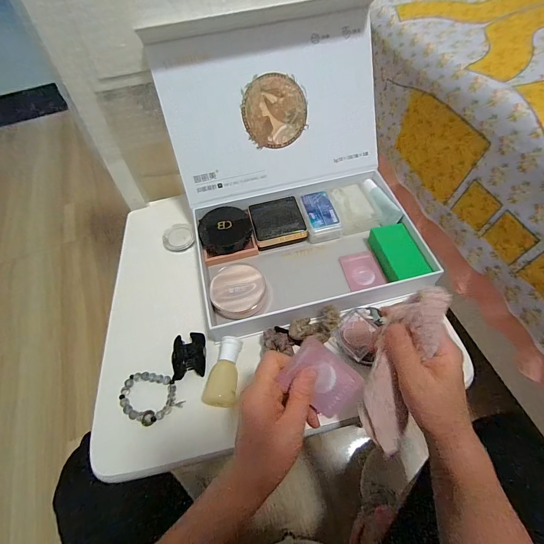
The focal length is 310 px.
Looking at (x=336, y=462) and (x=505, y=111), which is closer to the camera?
(x=505, y=111)

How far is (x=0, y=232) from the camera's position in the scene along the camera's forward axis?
39.40 inches

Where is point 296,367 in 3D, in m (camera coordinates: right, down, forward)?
(0.022, 0.084, 0.273)

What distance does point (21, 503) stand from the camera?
0.651 metres

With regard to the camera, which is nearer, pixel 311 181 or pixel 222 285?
pixel 222 285

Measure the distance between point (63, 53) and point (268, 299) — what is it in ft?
1.244

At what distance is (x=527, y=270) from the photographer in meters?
0.492

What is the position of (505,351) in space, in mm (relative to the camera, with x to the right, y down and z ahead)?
(426, 146, 569)

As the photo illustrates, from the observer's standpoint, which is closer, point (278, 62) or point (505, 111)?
point (278, 62)

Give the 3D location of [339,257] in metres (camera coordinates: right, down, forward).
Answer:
(0.094, -0.020, 0.434)

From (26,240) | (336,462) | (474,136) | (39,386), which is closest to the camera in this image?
(474,136)

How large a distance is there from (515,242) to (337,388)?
0.424 m

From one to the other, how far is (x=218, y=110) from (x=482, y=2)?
0.616 meters

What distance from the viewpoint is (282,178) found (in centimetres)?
46.2

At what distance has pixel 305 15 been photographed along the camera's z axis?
387mm

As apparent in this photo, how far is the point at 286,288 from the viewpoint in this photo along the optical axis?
16.54 inches

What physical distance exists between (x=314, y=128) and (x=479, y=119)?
0.938ft

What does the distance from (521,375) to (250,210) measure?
557mm

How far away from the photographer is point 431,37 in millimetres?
577

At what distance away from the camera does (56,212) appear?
1.039 meters

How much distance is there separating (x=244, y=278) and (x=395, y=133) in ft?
1.687

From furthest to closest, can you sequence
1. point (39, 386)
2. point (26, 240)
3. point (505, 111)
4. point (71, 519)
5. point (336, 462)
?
point (26, 240) → point (39, 386) → point (336, 462) → point (505, 111) → point (71, 519)

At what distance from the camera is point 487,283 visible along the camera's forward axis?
559 mm
